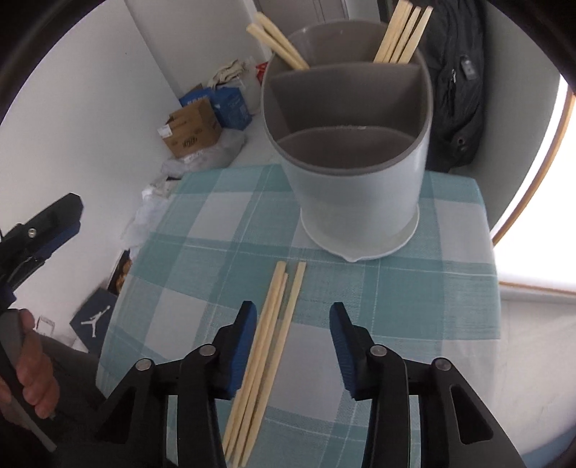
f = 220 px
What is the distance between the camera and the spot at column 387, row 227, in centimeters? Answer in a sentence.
The estimated depth of the spot at column 387, row 227 from the camera is 14.3 centimeters.
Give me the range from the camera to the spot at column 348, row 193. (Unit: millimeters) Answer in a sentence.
The depth of the spot at column 348, row 193 is 114 millimeters.
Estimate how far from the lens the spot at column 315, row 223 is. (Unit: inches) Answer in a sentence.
The depth of the spot at column 315, row 223 is 6.8 inches.
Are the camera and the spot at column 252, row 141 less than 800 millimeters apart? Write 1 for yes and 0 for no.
0
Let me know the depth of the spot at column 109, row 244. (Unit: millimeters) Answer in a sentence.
Seen from the camera, the spot at column 109, row 244 lies at a depth of 768 millimeters.
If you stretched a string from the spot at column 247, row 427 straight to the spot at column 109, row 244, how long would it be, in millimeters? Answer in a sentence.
In the real scene, the spot at column 247, row 427 and the spot at column 109, row 244 are separated by 1059 millimeters, point to point.
